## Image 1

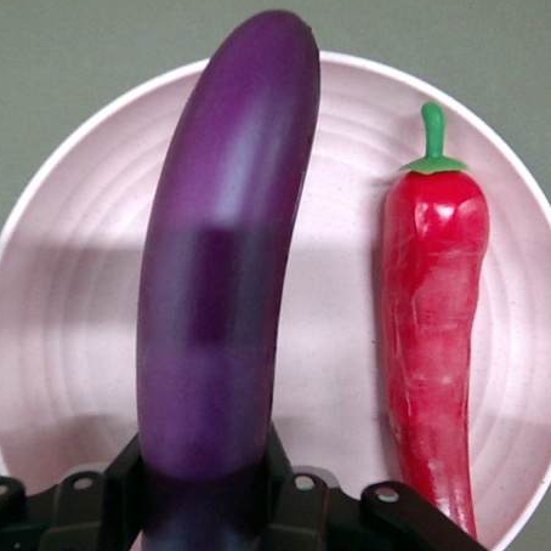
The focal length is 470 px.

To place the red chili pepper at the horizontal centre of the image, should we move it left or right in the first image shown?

left

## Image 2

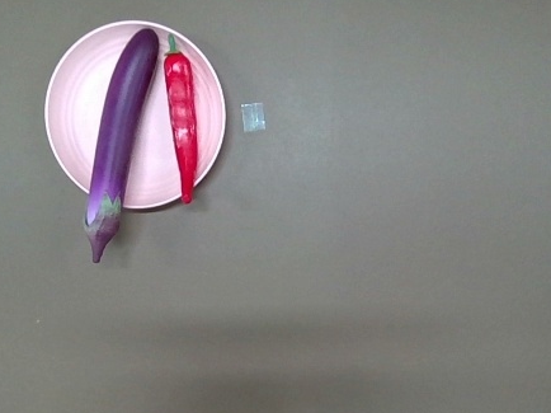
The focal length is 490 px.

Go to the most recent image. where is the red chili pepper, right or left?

left

